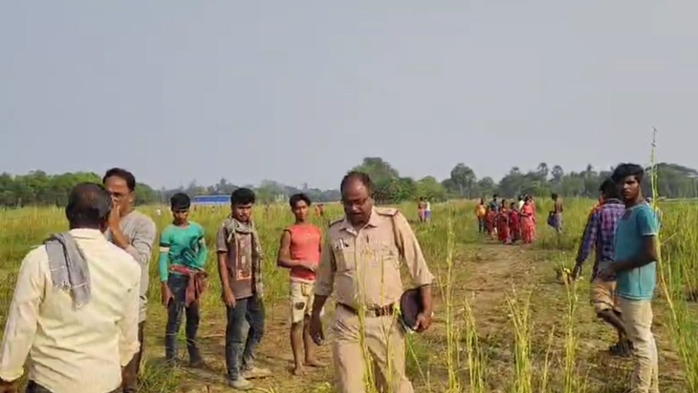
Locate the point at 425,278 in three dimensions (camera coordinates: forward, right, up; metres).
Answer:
(3.56, 0.39, -0.42)

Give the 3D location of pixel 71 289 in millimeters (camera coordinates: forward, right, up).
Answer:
(2564, -1019, -342)

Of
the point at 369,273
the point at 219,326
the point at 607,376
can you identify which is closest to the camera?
the point at 369,273

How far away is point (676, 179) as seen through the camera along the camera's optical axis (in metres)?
4.89

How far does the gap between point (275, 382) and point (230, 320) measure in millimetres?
664

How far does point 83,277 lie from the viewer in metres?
2.60

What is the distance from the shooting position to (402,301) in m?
3.50

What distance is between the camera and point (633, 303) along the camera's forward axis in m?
4.20

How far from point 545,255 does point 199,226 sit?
10.3 meters

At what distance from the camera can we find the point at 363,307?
2.13 meters

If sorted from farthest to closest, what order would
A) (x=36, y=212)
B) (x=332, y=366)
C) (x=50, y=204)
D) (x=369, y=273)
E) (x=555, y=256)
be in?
(x=50, y=204)
(x=36, y=212)
(x=555, y=256)
(x=332, y=366)
(x=369, y=273)

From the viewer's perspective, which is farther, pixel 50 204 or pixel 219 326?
pixel 50 204

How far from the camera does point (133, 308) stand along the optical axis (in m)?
2.86

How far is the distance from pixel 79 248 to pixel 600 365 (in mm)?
4019

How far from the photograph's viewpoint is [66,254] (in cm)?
259

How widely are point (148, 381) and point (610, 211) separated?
3.78 metres

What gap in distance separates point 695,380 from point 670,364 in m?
2.29

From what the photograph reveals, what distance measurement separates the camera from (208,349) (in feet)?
22.0

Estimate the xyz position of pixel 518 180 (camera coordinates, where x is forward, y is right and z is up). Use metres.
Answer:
(75.81, 18.45, 1.75)

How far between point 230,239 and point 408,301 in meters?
2.25

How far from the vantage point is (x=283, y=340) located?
23.4 feet

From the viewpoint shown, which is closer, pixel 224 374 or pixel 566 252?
pixel 224 374

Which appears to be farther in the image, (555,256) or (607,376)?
(555,256)
